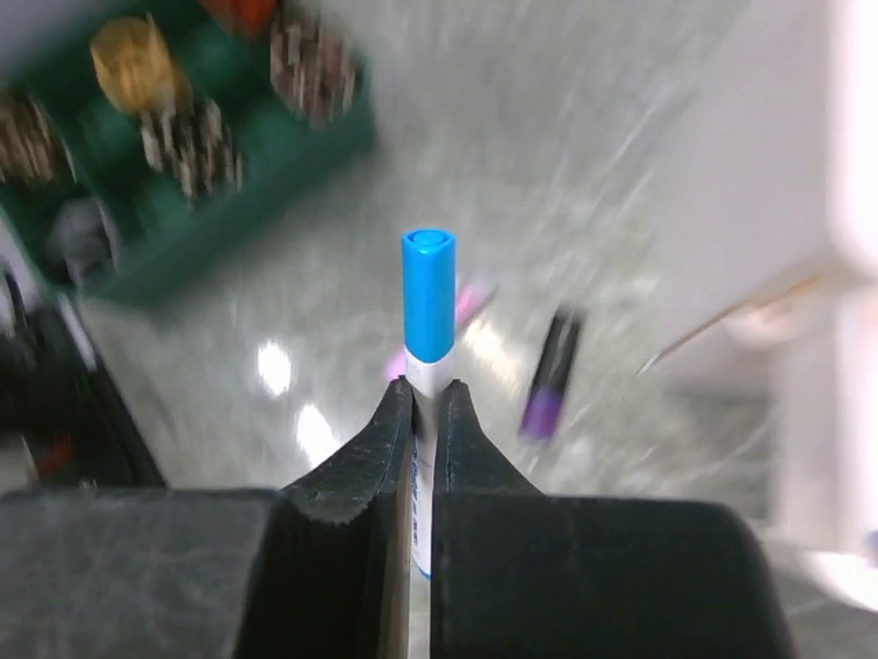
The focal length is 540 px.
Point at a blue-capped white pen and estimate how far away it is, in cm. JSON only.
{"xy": [428, 247], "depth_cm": 11.7}
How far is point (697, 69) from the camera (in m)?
0.479
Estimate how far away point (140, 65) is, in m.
0.446
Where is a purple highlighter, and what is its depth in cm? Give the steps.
Position in the image: (541, 418)
Edge pixels: (535, 439), (568, 311)
Apparent size = √((568 − 535)² + (439 − 311)²) = 132 px
Real size ≈ 10.4 cm
Distance from the camera = focal length × real size ÷ apparent size = 540 × 10.4 ÷ 132 = 42.5 cm
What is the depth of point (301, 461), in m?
0.433
